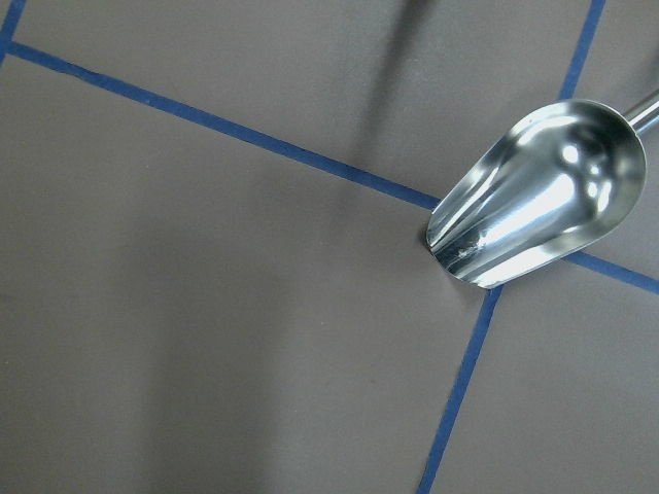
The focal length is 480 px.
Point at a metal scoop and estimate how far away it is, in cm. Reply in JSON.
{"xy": [561, 179], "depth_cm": 32.9}
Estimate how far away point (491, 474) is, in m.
0.351
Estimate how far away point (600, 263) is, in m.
0.354
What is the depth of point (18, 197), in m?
0.343
